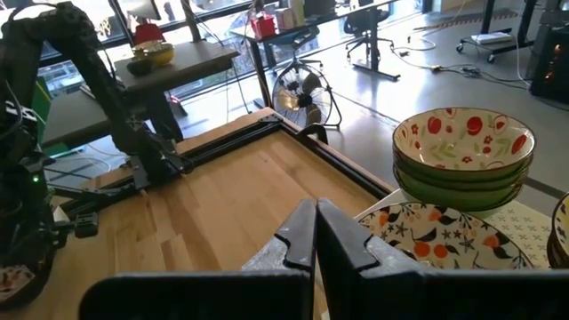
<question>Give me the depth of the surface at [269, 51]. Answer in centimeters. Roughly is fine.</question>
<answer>around 339 centimeters</answer>
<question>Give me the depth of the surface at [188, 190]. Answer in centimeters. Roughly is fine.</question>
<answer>around 71 centimeters</answer>
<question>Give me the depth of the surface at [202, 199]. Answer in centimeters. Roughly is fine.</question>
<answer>around 67 centimeters</answer>
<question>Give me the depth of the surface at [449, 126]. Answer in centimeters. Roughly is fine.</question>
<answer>around 32 centimeters</answer>
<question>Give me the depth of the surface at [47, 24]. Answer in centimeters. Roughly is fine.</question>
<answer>around 48 centimeters</answer>
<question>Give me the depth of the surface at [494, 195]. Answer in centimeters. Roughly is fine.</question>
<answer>around 25 centimeters</answer>
